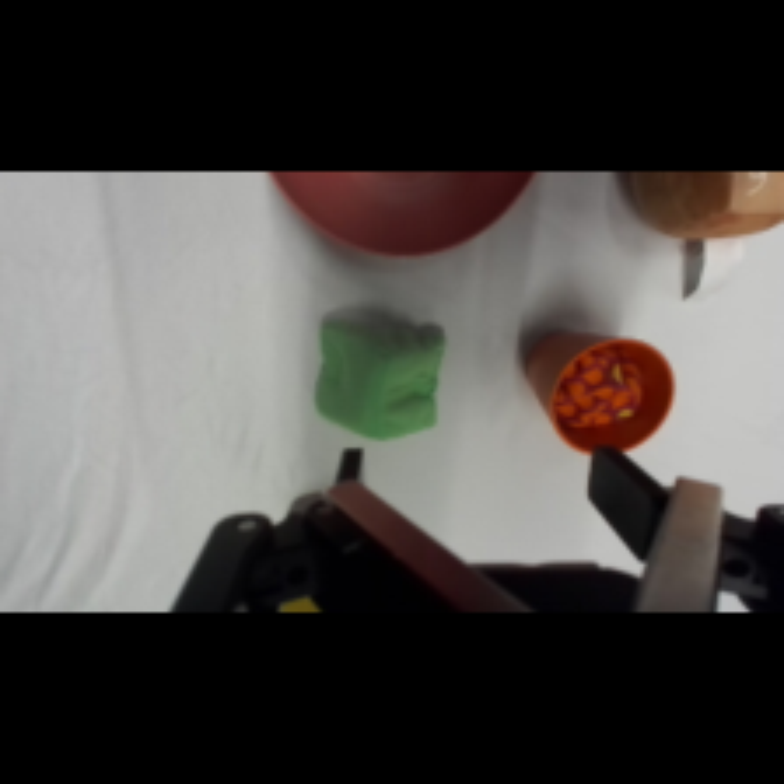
With axes x right, y down, z forward, give the vector in cm that goes from the camera to the orange cup.
(13.7, -0.5, 28.2)
Determine the 3D coordinates of the green triangle in the camera frame, defined as x right, y down, z forward, and express them in cm.
(-1.0, -2.0, 29.7)
